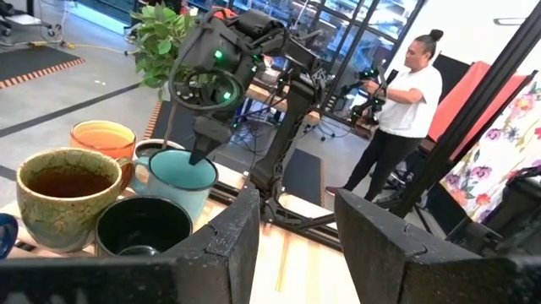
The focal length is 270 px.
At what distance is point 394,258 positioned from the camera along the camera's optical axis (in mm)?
64

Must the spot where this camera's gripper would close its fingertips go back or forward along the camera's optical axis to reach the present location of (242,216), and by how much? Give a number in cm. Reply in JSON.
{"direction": "back", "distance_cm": 3.0}

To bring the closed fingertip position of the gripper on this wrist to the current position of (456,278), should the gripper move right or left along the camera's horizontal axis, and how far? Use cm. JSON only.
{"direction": "right", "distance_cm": 2.1}

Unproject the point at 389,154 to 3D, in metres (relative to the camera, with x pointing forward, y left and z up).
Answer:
(2.499, -1.063, 0.008)

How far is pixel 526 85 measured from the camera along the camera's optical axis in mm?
3291

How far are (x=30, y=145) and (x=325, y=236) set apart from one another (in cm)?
225.9

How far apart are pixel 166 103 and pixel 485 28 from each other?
4.967 meters

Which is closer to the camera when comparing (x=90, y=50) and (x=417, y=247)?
(x=417, y=247)

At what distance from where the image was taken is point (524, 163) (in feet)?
9.442

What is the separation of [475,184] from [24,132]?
465.1 centimetres

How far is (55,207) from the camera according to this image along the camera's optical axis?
305 millimetres

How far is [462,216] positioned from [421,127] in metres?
1.797

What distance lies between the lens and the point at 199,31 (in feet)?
1.325

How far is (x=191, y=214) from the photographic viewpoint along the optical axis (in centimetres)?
46.1

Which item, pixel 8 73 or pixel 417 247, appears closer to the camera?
pixel 417 247

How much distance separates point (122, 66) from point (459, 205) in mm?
5071

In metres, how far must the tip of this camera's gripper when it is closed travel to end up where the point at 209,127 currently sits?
0.351

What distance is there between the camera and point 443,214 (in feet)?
12.079

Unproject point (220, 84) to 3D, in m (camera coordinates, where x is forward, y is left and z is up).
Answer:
(0.446, 0.086, 0.115)

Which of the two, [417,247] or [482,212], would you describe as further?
[482,212]

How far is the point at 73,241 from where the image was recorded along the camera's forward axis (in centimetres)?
34.3

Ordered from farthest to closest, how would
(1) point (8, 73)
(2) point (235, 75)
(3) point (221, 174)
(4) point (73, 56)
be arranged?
1. (4) point (73, 56)
2. (1) point (8, 73)
3. (3) point (221, 174)
4. (2) point (235, 75)

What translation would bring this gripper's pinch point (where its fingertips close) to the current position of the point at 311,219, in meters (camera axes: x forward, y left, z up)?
(0.773, -0.113, -0.188)

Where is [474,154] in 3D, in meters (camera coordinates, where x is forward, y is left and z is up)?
(3.597, -2.677, 0.000)

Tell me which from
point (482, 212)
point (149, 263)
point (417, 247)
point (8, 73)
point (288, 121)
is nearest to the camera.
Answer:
point (149, 263)

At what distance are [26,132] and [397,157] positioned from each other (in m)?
3.062

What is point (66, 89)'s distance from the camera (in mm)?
2846
